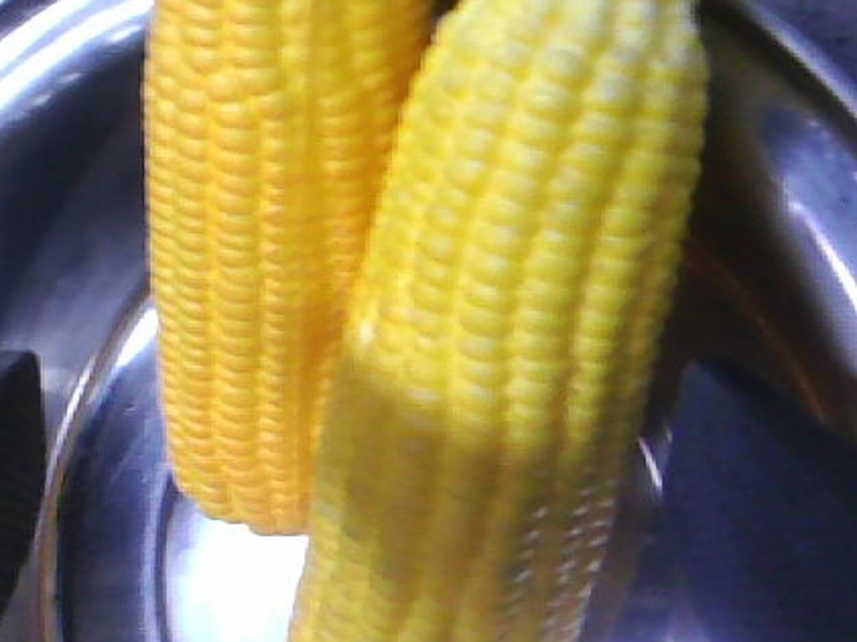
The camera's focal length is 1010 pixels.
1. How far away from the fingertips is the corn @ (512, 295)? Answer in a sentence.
The gap between the jaw tips and the corn @ (512, 295) is about 3.3 cm.
